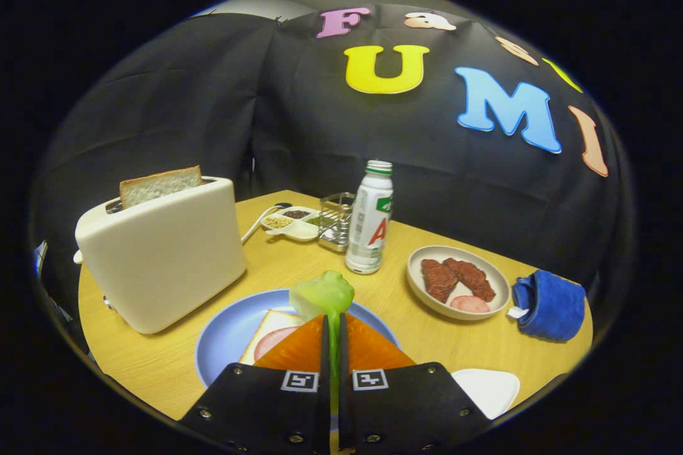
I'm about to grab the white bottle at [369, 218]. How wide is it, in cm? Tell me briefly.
Around 6.0 centimeters, I'd say.
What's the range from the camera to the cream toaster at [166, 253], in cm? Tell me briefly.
15.4 centimeters or so.
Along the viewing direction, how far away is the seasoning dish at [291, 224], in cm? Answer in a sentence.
It's about 46.0 centimeters away.
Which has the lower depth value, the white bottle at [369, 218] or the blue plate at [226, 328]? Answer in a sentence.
That's the blue plate.
